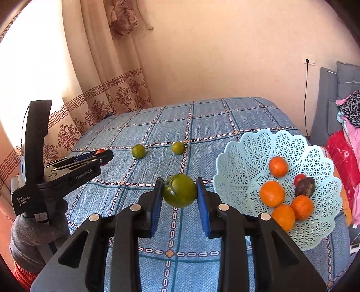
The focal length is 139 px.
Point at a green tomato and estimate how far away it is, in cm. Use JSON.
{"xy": [180, 191], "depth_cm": 10.4}
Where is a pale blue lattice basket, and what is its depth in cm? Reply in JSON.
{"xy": [251, 148], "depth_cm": 22.9}
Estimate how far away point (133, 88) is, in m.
1.100
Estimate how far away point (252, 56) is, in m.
0.814
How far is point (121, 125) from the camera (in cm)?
51.1
